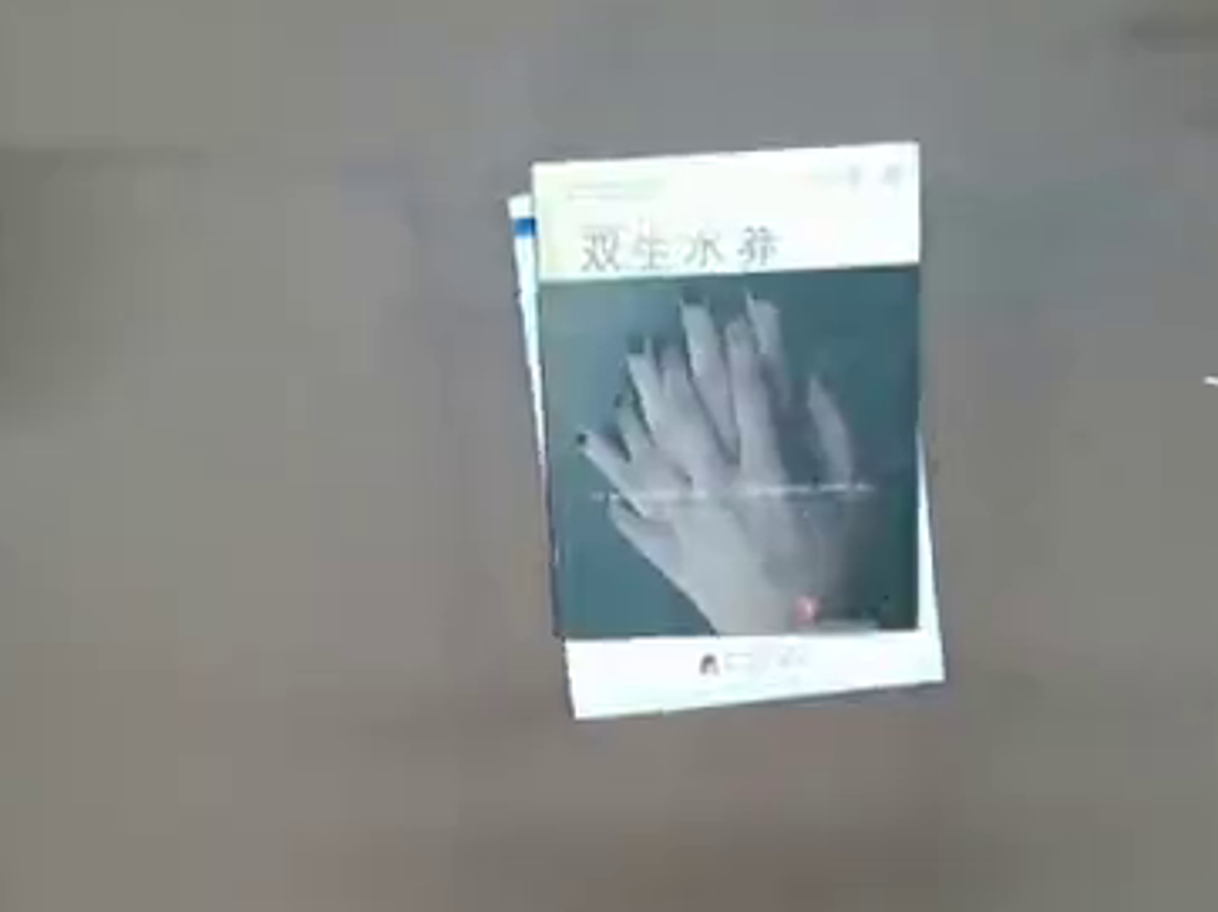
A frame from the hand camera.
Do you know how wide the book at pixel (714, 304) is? 166 millimeters.
